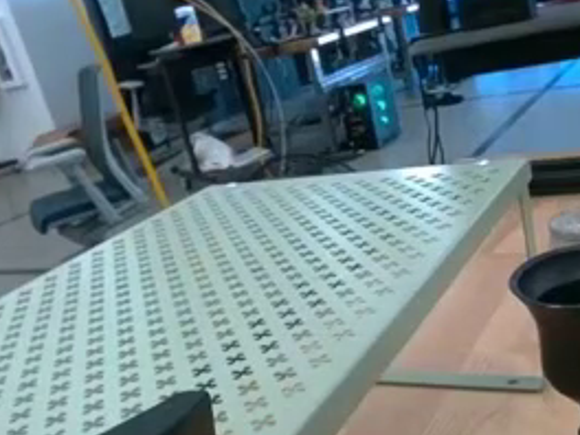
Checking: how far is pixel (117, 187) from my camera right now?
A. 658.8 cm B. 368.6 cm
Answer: B. 368.6 cm
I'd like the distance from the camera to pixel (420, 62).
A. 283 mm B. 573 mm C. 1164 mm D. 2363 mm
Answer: C. 1164 mm
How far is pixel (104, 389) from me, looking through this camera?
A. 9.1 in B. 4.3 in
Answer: A. 9.1 in
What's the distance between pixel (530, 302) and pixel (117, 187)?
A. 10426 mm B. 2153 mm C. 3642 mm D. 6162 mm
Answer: C. 3642 mm
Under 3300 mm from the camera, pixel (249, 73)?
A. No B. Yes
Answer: A. No
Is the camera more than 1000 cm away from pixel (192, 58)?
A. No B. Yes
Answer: A. No
